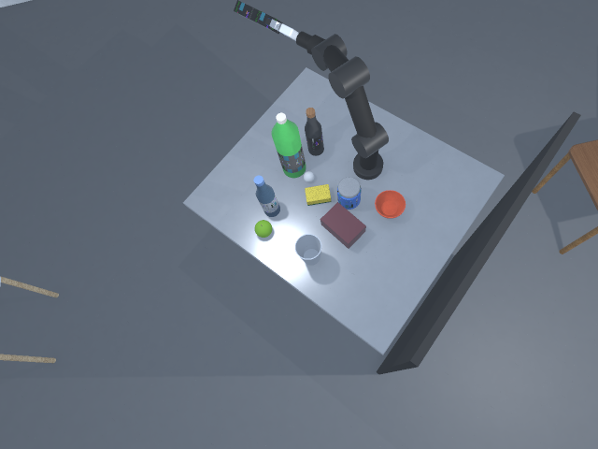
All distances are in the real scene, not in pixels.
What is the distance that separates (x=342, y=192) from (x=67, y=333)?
6.420ft

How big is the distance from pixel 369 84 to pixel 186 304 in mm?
1866

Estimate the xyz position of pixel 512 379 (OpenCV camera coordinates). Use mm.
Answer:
(1074, 776, 1982)

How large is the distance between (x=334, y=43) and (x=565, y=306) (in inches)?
71.65

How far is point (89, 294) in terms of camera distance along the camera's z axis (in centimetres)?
243.3

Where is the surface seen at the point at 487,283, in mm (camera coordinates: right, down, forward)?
(1033, 324, 2164)

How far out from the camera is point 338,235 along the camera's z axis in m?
1.32

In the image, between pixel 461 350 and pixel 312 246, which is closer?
pixel 312 246

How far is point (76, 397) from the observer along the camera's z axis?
2.22 m

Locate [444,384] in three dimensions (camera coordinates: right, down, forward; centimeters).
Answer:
(73.9, 81.3, 201.3)

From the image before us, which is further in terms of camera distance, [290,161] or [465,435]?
[465,435]

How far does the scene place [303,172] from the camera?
4.845 feet

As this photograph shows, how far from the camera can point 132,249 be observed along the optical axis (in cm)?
250.6

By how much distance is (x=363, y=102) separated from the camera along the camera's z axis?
1.18 metres

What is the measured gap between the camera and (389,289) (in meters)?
1.29

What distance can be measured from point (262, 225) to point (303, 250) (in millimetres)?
163

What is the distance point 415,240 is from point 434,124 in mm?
1487

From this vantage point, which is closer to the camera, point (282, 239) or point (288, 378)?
point (282, 239)

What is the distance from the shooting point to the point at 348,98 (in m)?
1.17

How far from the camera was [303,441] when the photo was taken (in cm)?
200.3

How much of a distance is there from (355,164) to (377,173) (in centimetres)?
8.5
